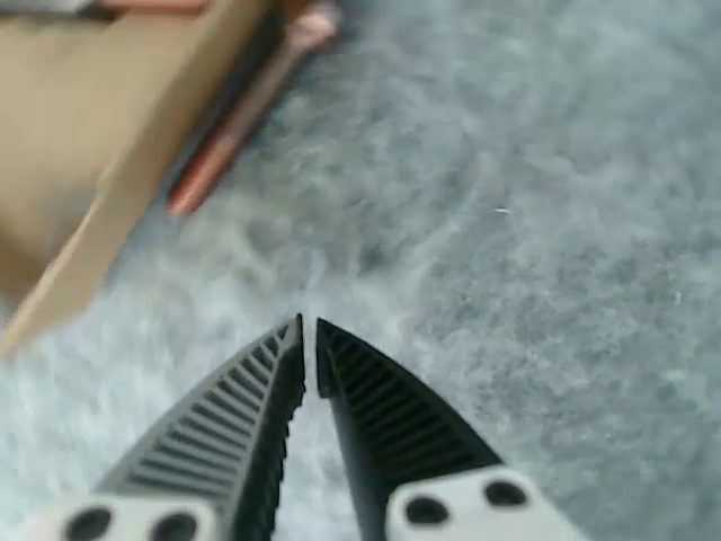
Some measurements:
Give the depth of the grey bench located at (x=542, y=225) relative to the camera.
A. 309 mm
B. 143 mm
B
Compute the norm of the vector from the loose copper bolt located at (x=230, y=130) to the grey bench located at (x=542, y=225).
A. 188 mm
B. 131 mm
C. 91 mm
C
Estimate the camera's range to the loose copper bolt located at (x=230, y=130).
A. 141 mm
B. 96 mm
A
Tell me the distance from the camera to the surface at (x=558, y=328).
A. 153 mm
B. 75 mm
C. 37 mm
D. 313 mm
A
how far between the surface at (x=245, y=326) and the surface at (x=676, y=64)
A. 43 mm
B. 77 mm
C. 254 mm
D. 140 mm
D
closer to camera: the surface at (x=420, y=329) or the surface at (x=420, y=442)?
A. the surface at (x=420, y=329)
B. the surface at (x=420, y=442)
B
